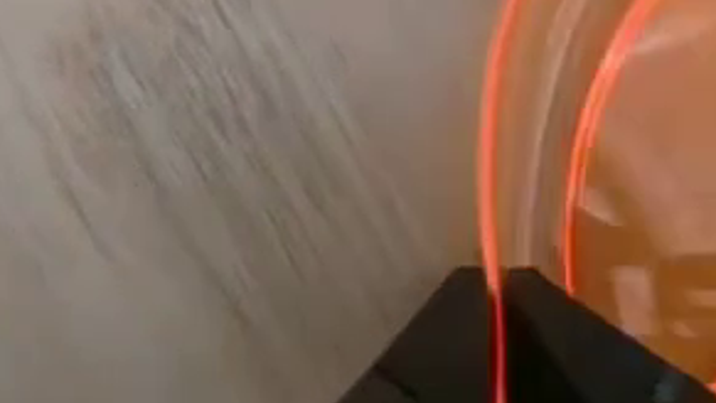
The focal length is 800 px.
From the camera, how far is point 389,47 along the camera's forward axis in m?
0.102

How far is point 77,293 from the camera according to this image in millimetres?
100

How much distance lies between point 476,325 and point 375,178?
0.026 metres

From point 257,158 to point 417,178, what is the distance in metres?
0.021

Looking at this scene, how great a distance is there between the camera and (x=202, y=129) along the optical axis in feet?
0.330

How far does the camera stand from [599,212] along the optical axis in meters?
0.108

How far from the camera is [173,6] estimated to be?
0.099 metres

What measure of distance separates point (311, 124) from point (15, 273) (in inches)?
1.57

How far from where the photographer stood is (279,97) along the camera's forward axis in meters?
0.101

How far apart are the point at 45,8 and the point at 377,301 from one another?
55 millimetres

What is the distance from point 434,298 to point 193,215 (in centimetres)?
3.2

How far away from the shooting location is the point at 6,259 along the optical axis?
99 millimetres

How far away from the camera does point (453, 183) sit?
4.11 inches

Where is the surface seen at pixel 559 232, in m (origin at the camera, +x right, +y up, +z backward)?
(0.028, -0.004, -0.107)

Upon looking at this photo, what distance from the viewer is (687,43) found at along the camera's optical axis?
0.107 metres

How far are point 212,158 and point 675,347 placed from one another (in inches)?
2.67

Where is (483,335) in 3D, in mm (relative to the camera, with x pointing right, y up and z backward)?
(13, -14, -83)

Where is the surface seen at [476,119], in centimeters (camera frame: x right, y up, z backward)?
(1.6, 1.1, -10.4)
